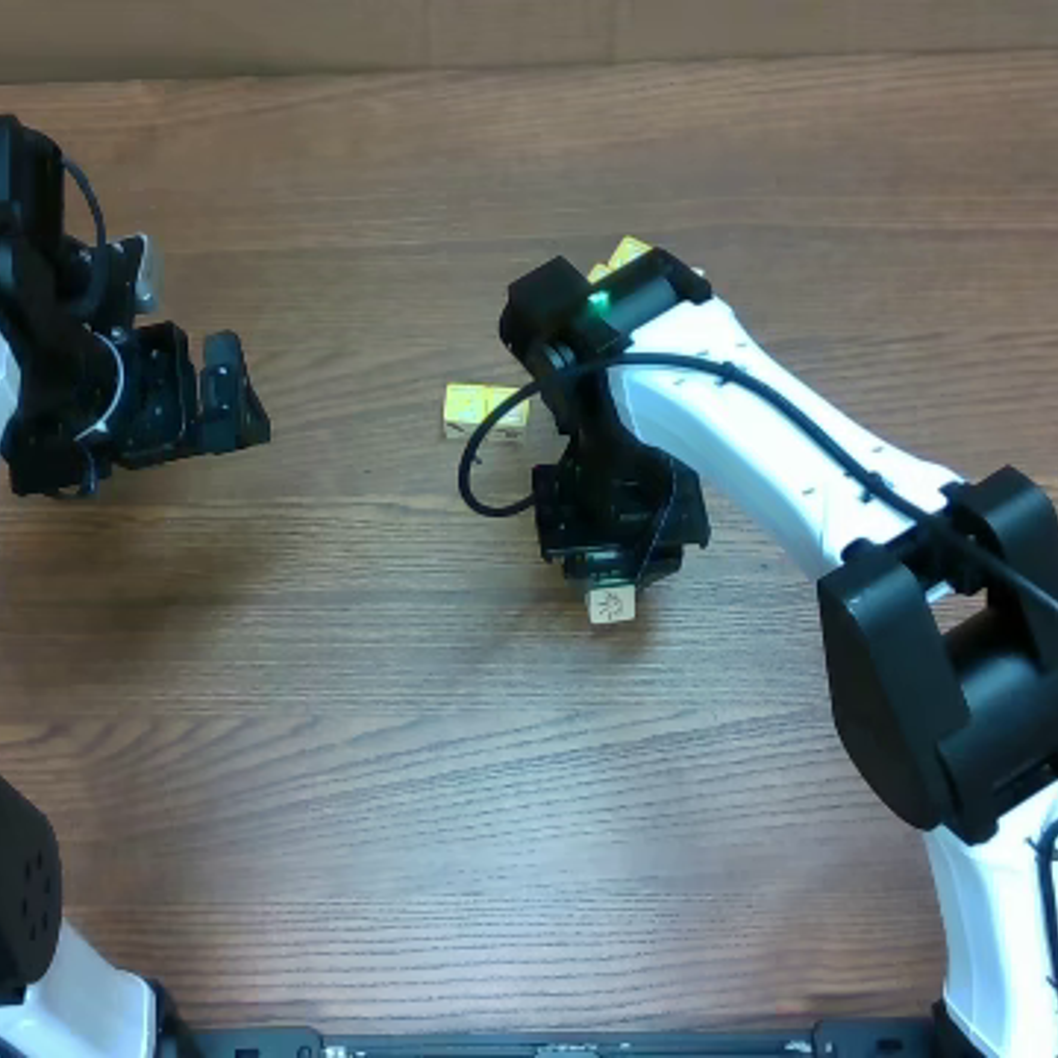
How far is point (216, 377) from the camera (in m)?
0.71
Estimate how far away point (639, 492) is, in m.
0.76
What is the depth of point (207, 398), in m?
0.71
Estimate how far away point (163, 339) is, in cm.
69.9
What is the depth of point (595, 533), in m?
0.80
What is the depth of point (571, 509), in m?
0.81
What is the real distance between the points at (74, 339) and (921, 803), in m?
0.43
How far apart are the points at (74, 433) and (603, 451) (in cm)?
27.9
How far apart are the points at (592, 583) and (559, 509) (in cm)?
5.1
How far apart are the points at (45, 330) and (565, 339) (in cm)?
25.1
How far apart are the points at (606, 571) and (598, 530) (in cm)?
3.1
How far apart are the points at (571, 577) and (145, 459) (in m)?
0.27
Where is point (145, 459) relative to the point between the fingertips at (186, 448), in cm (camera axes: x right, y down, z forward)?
-0.4, 1.2, -9.0
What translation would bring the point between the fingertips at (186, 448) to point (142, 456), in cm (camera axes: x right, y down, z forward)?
-0.5, 1.0, -9.4
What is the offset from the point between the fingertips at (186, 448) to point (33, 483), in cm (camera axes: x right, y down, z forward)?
-7.3, 2.3, -5.8
